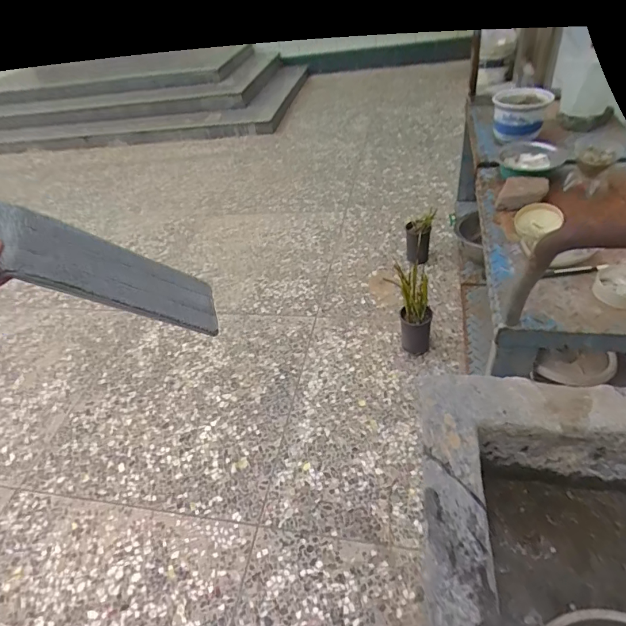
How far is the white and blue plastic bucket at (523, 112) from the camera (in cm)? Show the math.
Edge pixels: (491, 99), (554, 99)
Physical size ≈ 18.2 cm
Size in the image = 554 − 491 = 63 px
Focal length ≈ 430 px
Depth = focal length × physical size ÷ size in the image = 430 × 18.2 ÷ 63 = 124.2 cm
